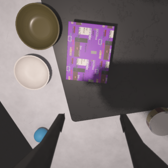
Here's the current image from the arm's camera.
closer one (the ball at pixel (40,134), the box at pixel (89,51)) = the box
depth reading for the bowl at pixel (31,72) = 40.0cm
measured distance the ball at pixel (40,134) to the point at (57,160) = 14.8cm
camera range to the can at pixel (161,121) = 38.3cm
